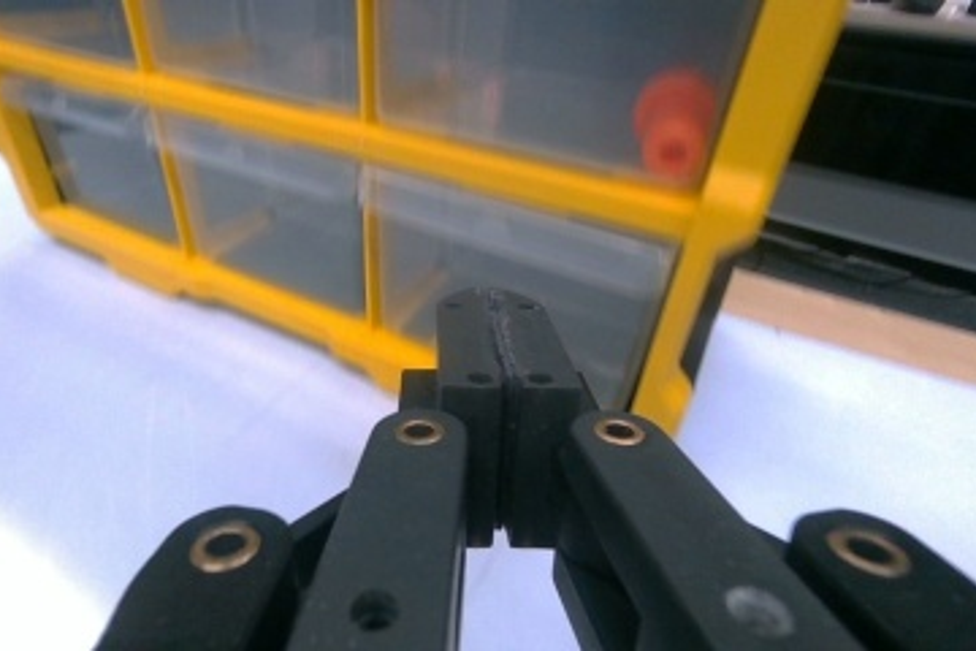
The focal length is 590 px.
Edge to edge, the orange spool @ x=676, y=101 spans 0.020 m.
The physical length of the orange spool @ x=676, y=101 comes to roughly 0.030 m.
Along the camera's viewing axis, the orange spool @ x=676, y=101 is 0.168 m out.
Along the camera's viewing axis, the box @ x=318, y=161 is 0.233 m out.
